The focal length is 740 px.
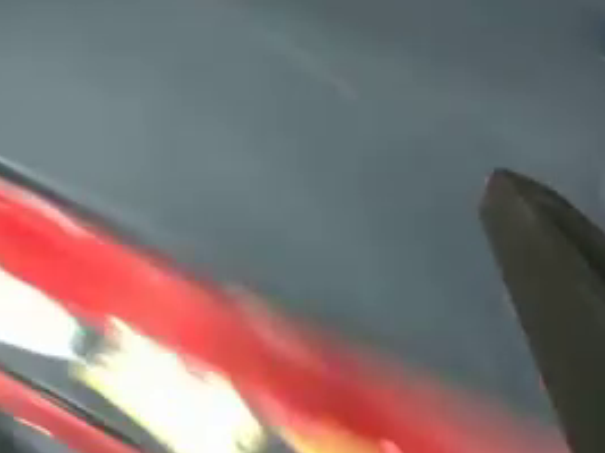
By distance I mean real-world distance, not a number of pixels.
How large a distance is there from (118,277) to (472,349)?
12.6cm

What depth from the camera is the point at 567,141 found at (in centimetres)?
32.1

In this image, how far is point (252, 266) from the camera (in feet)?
0.88

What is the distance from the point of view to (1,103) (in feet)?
0.95

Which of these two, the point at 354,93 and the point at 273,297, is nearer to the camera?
the point at 273,297

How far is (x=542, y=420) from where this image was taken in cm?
26.0

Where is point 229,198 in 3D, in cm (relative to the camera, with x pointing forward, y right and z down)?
(28.2, -2.8, -1.1)

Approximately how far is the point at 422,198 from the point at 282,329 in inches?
3.04

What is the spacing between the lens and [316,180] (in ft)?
0.96

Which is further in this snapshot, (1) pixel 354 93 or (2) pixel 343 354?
(1) pixel 354 93

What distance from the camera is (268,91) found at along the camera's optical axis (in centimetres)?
31.2

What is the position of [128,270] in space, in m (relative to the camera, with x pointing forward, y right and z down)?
(0.272, -0.065, 0.017)

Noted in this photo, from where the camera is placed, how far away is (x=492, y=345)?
10.63 inches

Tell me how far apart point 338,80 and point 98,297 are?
0.14 metres

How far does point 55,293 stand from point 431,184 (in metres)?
0.15

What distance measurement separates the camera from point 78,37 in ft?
1.03

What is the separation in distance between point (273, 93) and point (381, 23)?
0.07 m

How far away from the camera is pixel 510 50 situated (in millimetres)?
343

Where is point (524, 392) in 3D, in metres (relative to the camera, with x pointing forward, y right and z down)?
(0.264, 0.070, 0.054)

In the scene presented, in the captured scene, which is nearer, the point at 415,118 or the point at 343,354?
the point at 343,354

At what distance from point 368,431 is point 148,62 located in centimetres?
17.2
